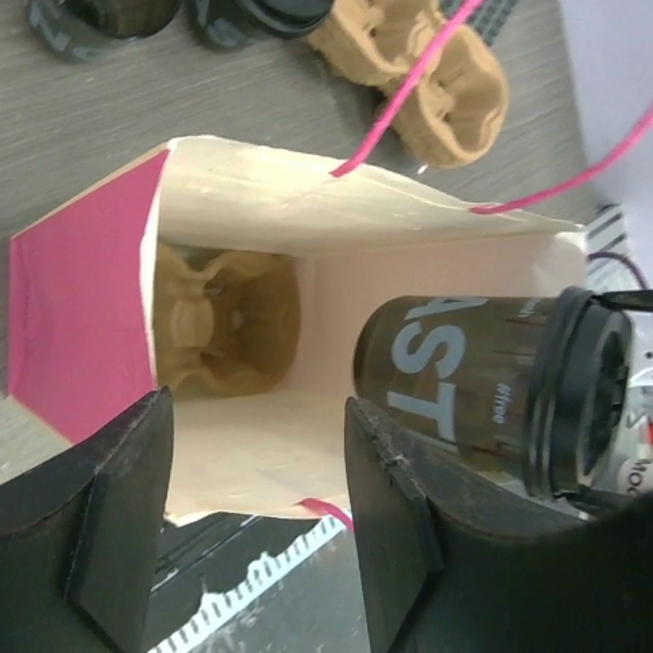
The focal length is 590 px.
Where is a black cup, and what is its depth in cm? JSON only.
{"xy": [493, 370], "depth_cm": 22.5}
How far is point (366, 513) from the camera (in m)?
0.114
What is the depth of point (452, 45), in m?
0.509
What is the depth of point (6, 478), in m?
0.400
